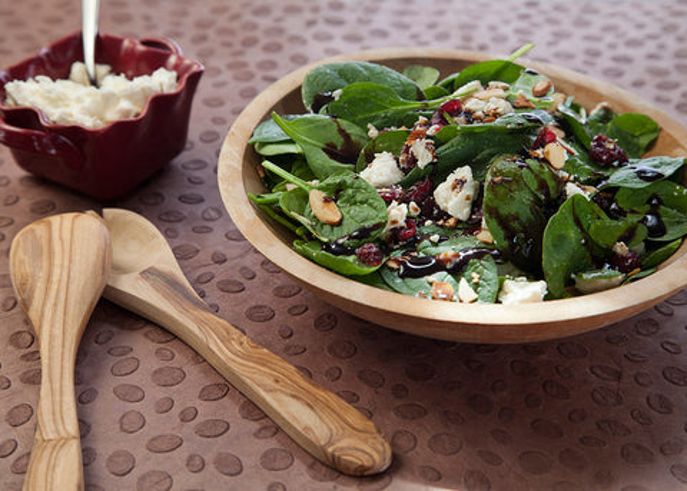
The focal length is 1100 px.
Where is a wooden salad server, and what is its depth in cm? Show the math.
Position in the image: (235, 352)
Edges: (103, 215), (381, 470)
Size in pixels = √((381 − 103)² + (470 − 215)²) = 377 px
Physical size ≈ 19.0 cm
Distance from the camera = focal length × physical size / size in pixels = 1100 × 19.0 / 377 = 55.4 cm
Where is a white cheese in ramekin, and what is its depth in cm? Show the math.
Position in the image: (88, 96)
Edges: (6, 100), (175, 89)
Size in pixels = √((175 − 6)² + (100 − 89)²) = 169 px
Physical size ≈ 10.1 cm
Distance from the camera = focal length × physical size / size in pixels = 1100 × 10.1 / 169 = 65.7 cm
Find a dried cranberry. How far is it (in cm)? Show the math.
Position in the image: (607, 152)
Edges: (591, 142), (626, 162)
Size in pixels = √((626 − 591)² + (162 − 142)²) = 40 px
Physical size ≈ 2.1 cm
Distance from the camera = focal length × physical size / size in pixels = 1100 × 2.1 / 40 = 57.8 cm
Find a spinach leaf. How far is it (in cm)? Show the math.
Position in the image: (345, 199)
Edges: (264, 166), (385, 222)
Size in pixels = √((385 − 264)² + (222 − 166)²) = 133 px
Physical size ≈ 6.9 cm
Distance from the camera = focal length × physical size / size in pixels = 1100 × 6.9 / 133 = 57.1 cm
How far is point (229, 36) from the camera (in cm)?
83.9
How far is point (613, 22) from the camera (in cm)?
85.2
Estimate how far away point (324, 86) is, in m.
0.63
